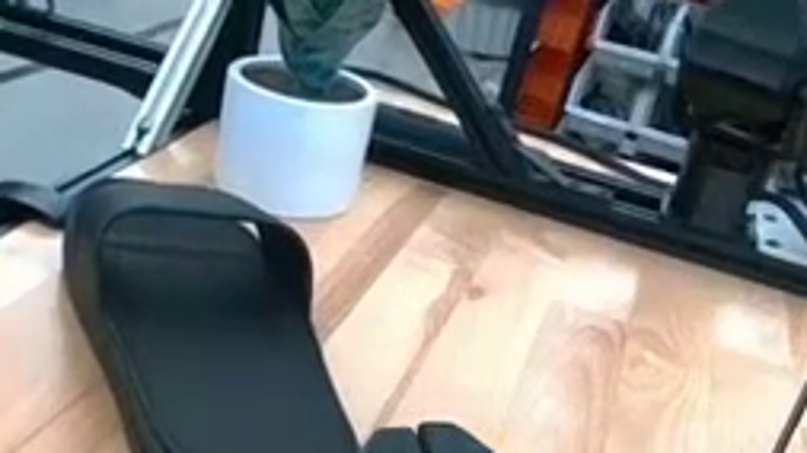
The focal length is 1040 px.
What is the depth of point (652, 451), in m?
0.473
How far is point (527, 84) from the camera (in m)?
2.395
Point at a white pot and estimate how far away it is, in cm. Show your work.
Pixel: (291, 141)
Opposite edges: (223, 125), (366, 156)
Size in the image = √((366 − 223)² + (156 − 125)²) = 146 px
Actual size ≈ 8.9 cm
Depth = focal length × actual size / size in the image = 1040 × 8.9 / 146 = 63.4 cm
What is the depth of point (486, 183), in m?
0.709
